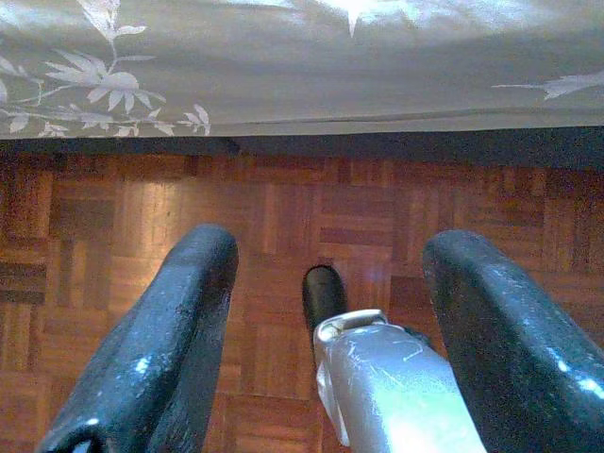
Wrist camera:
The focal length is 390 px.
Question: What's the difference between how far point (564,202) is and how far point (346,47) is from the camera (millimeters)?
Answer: Looks like 400 mm.

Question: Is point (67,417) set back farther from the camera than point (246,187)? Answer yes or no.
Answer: no

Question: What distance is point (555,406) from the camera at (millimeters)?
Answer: It's roughly 56 mm from the lens.

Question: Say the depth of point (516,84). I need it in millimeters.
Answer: Roughly 328 mm from the viewpoint.

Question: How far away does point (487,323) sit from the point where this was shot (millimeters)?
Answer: 71 mm from the camera.

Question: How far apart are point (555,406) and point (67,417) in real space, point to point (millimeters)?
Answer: Estimated: 70 mm.

